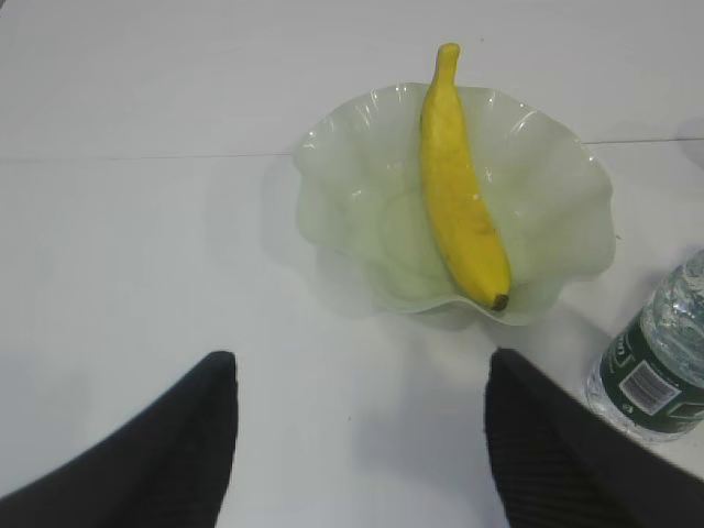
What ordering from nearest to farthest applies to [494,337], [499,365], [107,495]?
[107,495]
[499,365]
[494,337]

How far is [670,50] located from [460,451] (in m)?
0.505

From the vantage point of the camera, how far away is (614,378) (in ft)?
0.965

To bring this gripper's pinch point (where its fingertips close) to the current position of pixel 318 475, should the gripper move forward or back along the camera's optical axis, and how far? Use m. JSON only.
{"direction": "forward", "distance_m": 0.179}

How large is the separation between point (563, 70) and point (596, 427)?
0.538 metres

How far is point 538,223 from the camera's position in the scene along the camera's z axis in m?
0.403

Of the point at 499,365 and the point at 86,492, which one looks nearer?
the point at 86,492

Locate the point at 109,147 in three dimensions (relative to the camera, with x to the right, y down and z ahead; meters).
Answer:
(-0.201, -0.081, 0.452)

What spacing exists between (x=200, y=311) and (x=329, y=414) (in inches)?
4.36

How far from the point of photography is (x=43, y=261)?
1.247ft

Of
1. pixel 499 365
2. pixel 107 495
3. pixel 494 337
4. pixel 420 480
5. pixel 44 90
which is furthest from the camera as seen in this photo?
pixel 44 90

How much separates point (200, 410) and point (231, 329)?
0.869 ft

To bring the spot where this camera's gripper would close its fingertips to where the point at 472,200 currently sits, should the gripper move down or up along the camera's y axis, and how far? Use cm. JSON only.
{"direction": "up", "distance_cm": 6.3}

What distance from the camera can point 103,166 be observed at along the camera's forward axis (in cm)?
43.8

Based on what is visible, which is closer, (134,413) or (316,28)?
(134,413)

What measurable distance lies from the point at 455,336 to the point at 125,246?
0.240m

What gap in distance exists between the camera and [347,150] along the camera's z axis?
1.358 feet

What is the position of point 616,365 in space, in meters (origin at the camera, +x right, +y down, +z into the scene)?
(0.141, 0.064, 0.292)

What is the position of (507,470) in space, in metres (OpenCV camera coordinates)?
(0.030, 0.043, 0.105)

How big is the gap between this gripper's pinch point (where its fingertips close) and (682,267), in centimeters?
20.5

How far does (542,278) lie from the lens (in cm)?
35.7

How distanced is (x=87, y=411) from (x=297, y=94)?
32.3cm

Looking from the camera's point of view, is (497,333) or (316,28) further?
(316,28)

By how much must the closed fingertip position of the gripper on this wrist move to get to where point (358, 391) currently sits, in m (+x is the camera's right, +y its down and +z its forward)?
(0.001, 0.057, 0.210)

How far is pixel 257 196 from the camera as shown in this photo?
427 mm

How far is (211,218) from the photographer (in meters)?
0.410

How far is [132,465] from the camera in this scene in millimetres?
76
